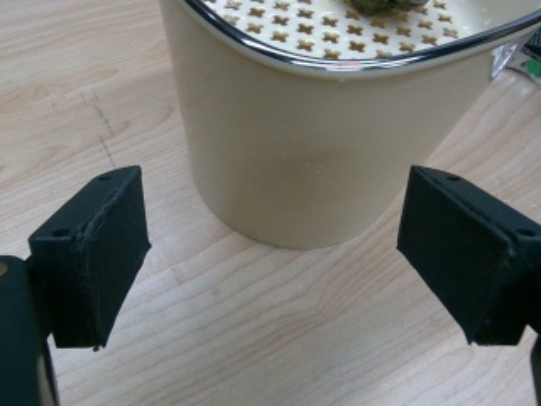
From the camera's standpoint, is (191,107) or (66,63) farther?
(66,63)

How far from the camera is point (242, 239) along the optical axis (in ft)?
0.694

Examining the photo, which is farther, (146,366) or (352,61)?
(146,366)

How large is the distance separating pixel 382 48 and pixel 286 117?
0.199 ft

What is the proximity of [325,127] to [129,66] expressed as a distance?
0.724 feet

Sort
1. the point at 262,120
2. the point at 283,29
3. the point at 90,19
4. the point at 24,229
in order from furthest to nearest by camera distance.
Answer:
the point at 90,19 > the point at 24,229 > the point at 283,29 > the point at 262,120

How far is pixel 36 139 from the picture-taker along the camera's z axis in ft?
0.771

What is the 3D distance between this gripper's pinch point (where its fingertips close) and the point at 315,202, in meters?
0.064

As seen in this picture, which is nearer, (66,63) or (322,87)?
(322,87)

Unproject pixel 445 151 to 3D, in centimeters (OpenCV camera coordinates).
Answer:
(12.4, -3.7, 26.7)

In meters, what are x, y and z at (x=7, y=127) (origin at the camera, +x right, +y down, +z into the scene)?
(-0.178, -0.051, 0.238)

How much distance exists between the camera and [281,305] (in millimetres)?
193

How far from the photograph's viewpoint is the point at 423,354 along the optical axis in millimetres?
188

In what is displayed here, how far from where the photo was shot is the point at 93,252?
75 mm

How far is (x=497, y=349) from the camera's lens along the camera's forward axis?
19.3 centimetres

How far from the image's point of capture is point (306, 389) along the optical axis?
0.173 m

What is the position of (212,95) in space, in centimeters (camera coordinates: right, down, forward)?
(-2.2, -4.0, 13.5)

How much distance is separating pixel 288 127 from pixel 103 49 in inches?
9.43

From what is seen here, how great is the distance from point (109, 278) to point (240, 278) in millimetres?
120

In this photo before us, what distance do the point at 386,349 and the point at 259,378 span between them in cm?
6.6

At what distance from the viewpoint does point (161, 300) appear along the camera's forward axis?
187 millimetres

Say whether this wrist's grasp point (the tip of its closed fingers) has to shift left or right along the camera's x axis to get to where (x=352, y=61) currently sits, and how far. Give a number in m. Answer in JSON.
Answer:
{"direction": "right", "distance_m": 0.022}

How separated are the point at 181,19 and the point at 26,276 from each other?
0.093m

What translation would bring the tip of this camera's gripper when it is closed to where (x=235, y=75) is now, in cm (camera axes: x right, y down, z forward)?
(-1.0, -3.6, 0.7)

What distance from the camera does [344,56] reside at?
145mm

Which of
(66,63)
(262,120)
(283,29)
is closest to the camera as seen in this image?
(262,120)

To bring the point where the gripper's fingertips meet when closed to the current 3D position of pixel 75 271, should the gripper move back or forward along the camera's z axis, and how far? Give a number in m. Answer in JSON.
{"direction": "back", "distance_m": 0.037}
